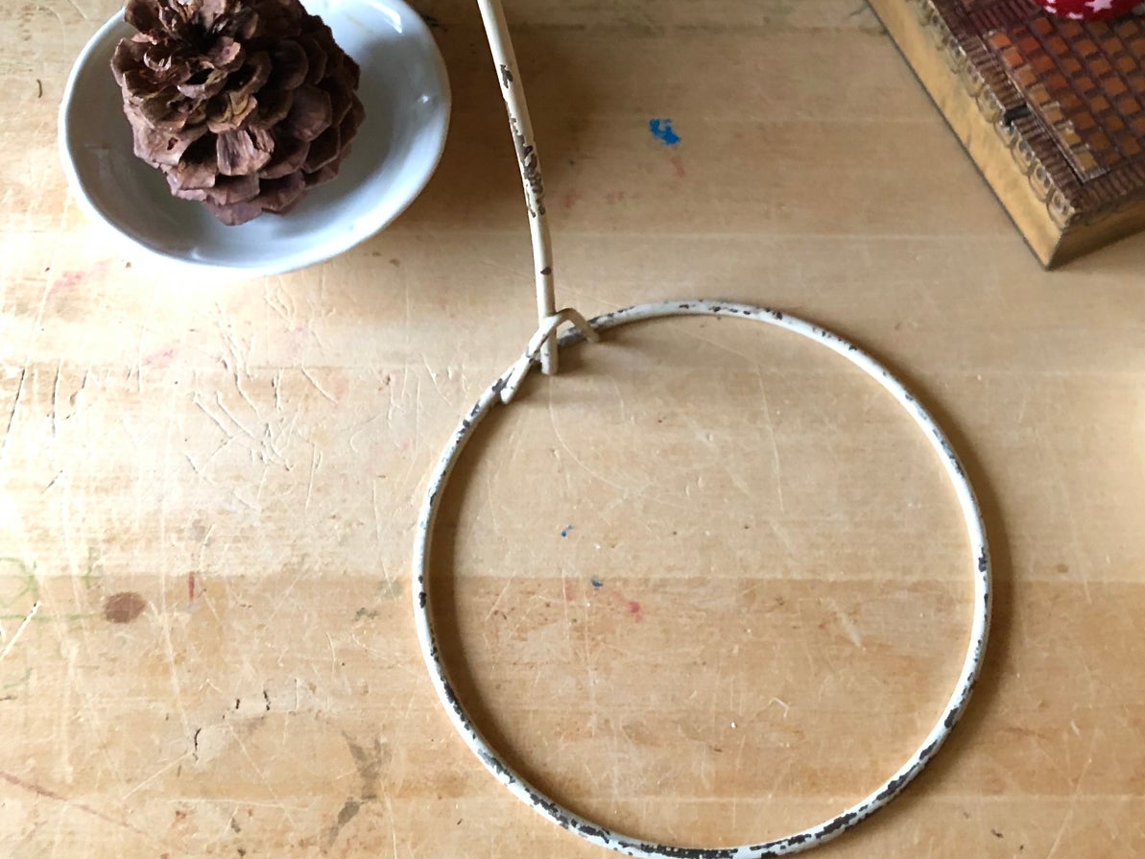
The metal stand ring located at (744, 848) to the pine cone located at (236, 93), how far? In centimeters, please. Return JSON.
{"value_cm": 29.1}
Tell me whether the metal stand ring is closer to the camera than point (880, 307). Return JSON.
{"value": true}
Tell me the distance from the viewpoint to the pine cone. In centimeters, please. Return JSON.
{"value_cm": 65.1}
